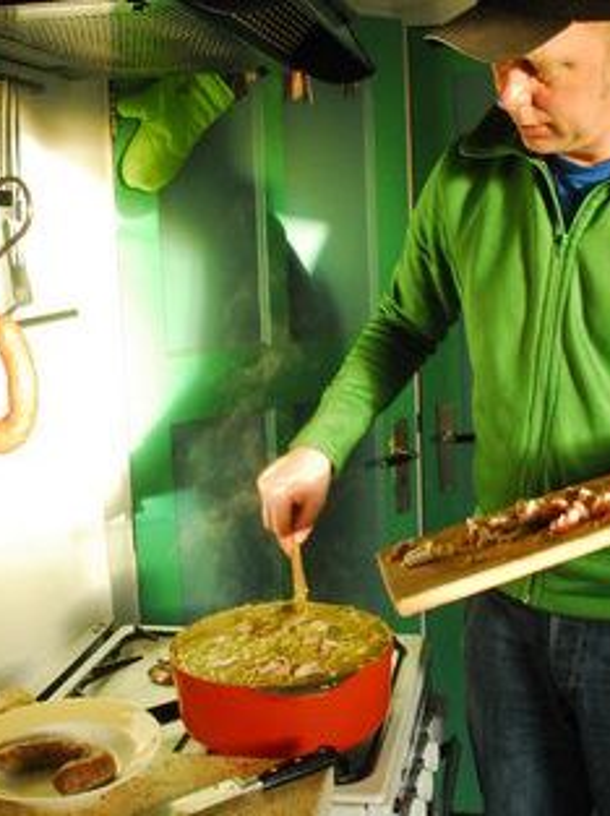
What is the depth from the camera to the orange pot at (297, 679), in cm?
150.5
